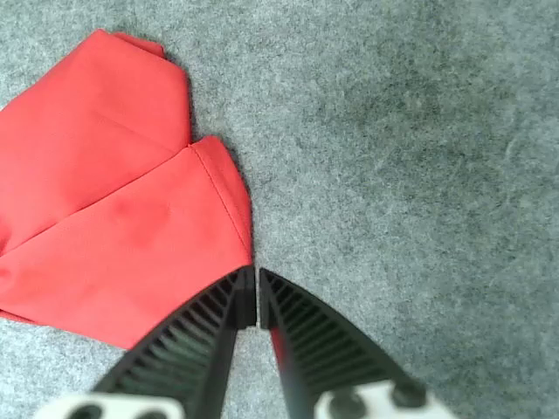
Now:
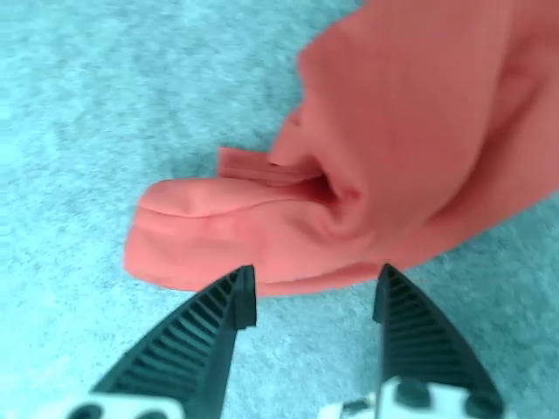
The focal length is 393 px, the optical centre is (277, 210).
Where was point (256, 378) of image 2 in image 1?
[245, 383]
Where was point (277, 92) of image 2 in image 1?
[328, 106]
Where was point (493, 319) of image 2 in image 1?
[488, 369]
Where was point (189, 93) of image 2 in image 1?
[239, 88]
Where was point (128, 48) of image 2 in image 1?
[188, 29]
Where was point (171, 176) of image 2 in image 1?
hidden
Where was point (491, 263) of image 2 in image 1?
[498, 315]
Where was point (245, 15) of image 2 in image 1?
[313, 24]
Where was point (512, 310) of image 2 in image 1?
[508, 363]
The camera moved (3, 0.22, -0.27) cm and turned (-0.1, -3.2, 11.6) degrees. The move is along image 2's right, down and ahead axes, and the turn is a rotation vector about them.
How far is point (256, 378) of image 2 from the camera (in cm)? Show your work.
Same point in image 1: (245, 383)
Lens distortion: small
With the camera's turn undone = (245, 383) rotated by (0.1, 3.2, -11.6) degrees = (302, 383)
Shift in x = 302 − 256 = 46 px
Pixels from centre = 302 − 277 = 25 px
Depth = (focal length × move right − pixels from centre × move ahead) ÷ shift = (393 × 3 − 25 × (-0.27)) ÷ 46 = (1179 − (-6.75)) ÷ 46 = 1185.75 ÷ 46 = 25.8 cm
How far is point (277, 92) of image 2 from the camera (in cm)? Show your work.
Same point in image 1: (328, 106)
Lens distortion: small
With the camera's turn undone = (328, 106) rotated by (0.1, 3.2, -11.6) degrees = (328, 94)
Shift in x = 328 − 277 = 51 px
Pixels from centre = 328 − 277 = 51 px
Depth = (focal length × move right − pixels from centre × move ahead) ÷ shift = (393 × 3 − 51 × (-0.27)) ÷ 51 = (1179 − (-13.77)) ÷ 51 = 1192.77 ÷ 51 = 23.4 cm
